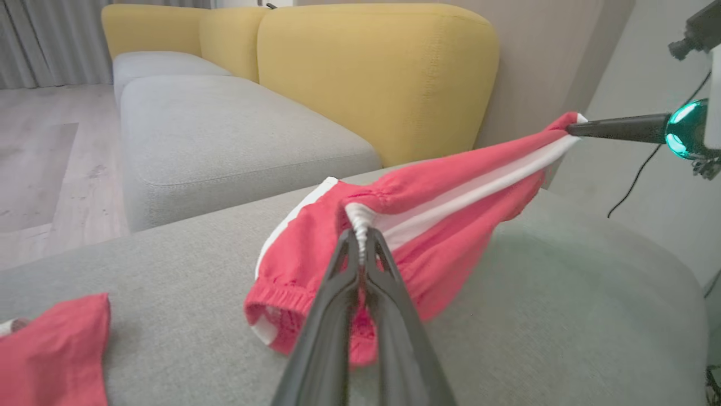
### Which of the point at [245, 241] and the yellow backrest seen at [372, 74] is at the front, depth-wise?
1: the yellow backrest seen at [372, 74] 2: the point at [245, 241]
2

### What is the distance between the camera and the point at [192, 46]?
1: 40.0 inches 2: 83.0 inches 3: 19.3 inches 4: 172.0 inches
2

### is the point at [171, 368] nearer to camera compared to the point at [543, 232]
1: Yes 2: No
1

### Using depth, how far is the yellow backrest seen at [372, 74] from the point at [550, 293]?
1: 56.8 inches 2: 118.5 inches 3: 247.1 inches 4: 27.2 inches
4

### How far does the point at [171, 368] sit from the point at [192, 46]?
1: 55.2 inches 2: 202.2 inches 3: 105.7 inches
3

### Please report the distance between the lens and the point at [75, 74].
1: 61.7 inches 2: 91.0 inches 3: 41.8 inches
2

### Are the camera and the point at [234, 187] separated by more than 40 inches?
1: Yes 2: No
2

